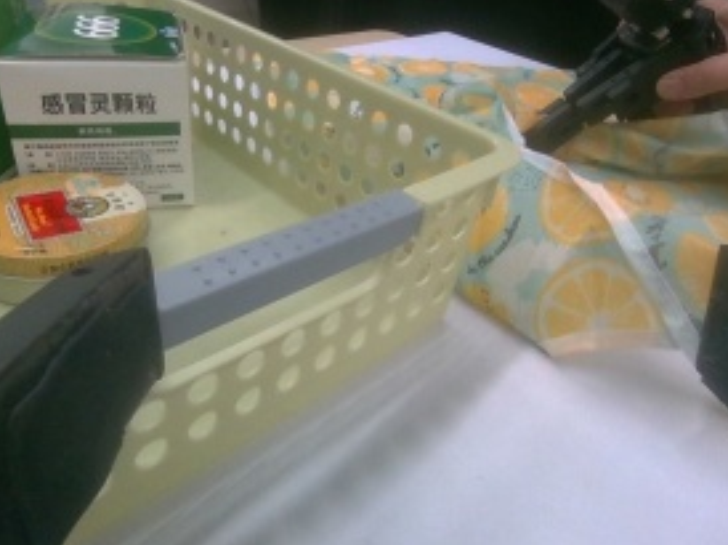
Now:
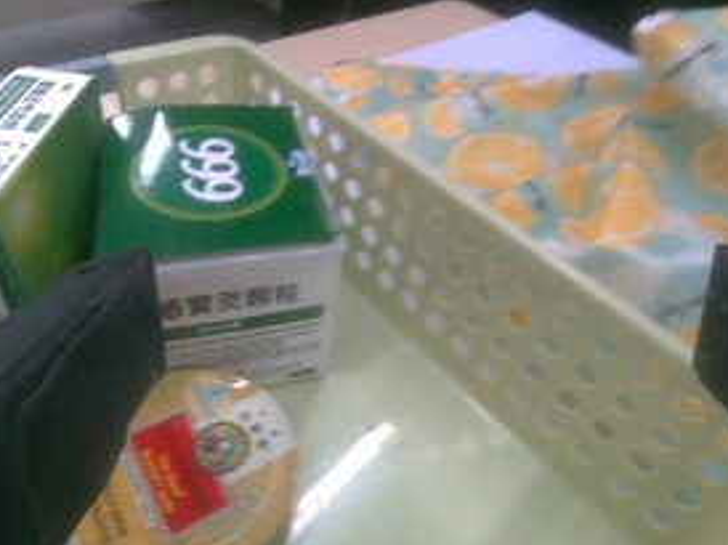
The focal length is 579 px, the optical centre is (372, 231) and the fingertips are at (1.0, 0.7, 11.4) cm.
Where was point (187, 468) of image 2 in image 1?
[56, 213]
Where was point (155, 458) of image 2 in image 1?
[32, 208]
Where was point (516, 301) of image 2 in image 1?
[326, 115]
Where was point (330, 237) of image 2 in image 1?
[179, 58]
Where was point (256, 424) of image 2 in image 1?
[117, 198]
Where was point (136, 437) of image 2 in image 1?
[20, 198]
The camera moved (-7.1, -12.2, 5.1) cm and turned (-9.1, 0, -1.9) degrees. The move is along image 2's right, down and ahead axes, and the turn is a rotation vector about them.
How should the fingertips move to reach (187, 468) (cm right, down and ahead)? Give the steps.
Same point in image 1: (56, 213)
Lens distortion: small
Corrected for the turn = (56, 213) rotated by (9.1, 0, 1.9) degrees = (52, 109)
Shift in y = 109 − 468 = -359 px
Pixels from centre = 109 − 231 = -122 px
Depth = (focal length × move down − pixels from centre × move ahead) / shift = (579 × (-12.2) − (-122) × 5.1) / (-359) = (-7063.8 − (-622.2)) / (-359) = -6441.6 / (-359) = 17.9 cm
Right of the camera = (x − centre x) × depth / focal length = (187 − 372) × 17.9 / 579 = -5.7 cm
Down from the camera = (y − centre y) × depth / focal length = (468 − 231) × 17.9 / 579 = 7.3 cm
From the fingertips = (right, down, depth) − fingertips = (-5.7, 7.3, 17.9) − (1.0, 0.7, 11.4) = (-6.7, 6.6, 6.5) cm
Is that point where the fingertips would close? no
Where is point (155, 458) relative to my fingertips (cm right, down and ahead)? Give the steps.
Same point in image 1: (32, 208)
Lens distortion: small
Corrected for the turn = (32, 208) rotated by (9.1, 0, 1.9) degrees = (27, 103)
Shift in y = 103 − 458 = -355 px
Pixels from centre = 103 − 231 = -128 px
Depth = (focal length × move down − pixels from centre × move ahead) / shift = (579 × (-12.2) − (-128) × 5.1) / (-355) = (-7063.8 − (-652.8)) / (-355) = -6411 / (-355) = 18.1 cm
Right of the camera ≈ -6.9 cm
Down from the camera ≈ 7.2 cm
From the fingertips = (right, down, depth) − fingertips = (-6.9, 7.2, 18.1) − (1.0, 0.7, 11.4) = (-7.9, 6.5, 6.7) cm
Is that point where the fingertips would close? no
